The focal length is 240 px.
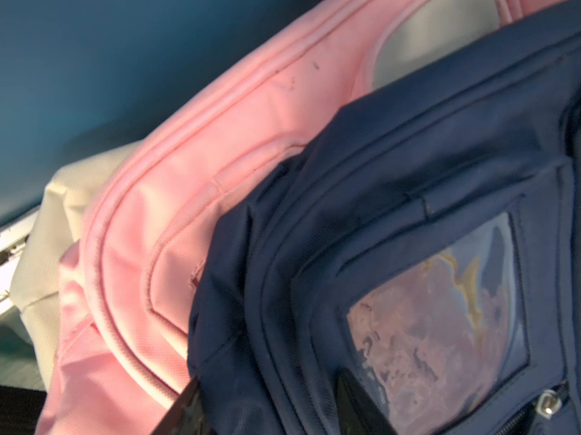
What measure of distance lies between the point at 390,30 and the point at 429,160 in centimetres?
6.4

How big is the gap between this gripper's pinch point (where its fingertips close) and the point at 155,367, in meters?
0.052

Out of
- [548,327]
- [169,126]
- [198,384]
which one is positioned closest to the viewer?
[198,384]

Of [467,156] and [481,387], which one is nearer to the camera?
[467,156]

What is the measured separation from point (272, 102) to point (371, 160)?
5.0 centimetres

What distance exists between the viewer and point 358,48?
0.367 feet

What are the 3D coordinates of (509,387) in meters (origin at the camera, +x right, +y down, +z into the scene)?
(0.140, 0.102, 0.163)

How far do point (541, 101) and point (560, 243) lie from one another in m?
0.082

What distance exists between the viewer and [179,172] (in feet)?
0.323

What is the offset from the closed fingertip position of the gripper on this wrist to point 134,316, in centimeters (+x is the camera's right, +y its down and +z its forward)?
(-5.9, -1.4, 0.3)

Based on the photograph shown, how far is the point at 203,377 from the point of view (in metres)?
0.076

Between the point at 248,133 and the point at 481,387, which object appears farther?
the point at 481,387

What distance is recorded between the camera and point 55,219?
0.114 m

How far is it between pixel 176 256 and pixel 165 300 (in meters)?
0.018

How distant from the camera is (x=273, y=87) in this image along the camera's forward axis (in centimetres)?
10.7

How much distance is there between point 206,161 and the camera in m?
0.102

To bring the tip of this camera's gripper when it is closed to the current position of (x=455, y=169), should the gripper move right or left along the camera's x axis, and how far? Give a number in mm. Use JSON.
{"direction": "right", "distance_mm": 66}

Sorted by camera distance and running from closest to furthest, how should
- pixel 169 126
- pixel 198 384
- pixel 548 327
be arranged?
pixel 198 384 → pixel 169 126 → pixel 548 327

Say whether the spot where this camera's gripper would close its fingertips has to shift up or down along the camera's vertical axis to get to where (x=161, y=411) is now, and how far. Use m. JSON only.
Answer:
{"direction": "down", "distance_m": 0.029}

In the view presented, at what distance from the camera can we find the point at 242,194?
104 millimetres

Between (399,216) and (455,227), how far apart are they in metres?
0.022

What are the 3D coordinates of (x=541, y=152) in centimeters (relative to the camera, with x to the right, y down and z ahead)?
(9.8, -2.4, 10.3)

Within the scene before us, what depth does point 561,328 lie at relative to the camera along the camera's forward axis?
15.7 cm

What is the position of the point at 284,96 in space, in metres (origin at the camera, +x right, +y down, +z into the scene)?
(-0.003, -0.049, 0.108)

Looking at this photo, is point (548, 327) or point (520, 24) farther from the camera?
point (548, 327)

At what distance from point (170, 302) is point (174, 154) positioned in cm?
5.8

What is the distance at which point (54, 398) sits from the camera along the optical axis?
0.302ft
